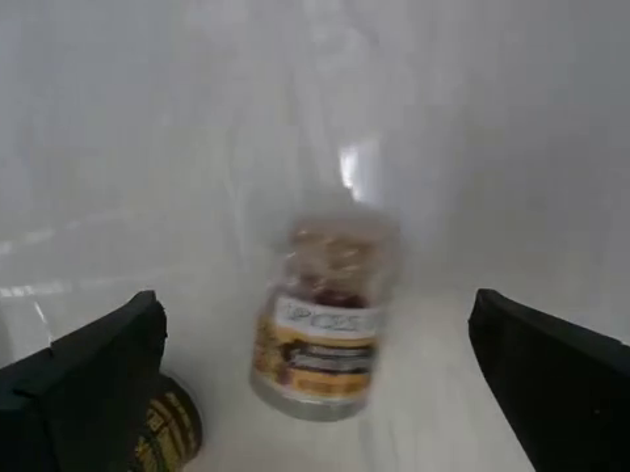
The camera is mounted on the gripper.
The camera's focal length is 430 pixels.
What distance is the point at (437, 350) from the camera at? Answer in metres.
0.152
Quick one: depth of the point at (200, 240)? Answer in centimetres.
16.8
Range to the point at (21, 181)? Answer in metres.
0.185
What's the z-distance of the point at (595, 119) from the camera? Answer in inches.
5.1
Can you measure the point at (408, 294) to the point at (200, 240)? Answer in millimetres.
82
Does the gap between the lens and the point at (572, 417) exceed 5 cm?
yes
